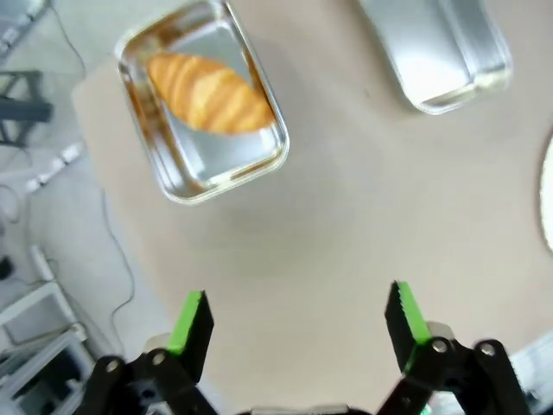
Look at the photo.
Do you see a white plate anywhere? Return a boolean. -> true
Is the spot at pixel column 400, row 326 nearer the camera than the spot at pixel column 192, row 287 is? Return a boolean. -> true
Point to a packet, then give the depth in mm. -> packet not visible
